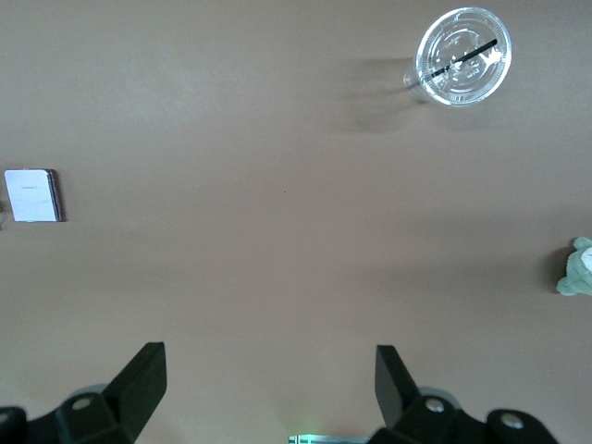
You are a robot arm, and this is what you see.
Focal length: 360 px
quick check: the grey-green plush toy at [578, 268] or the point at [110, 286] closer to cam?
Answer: The grey-green plush toy at [578, 268]
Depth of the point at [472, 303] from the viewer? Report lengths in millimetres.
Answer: 593 mm
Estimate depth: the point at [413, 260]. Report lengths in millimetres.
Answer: 581 mm
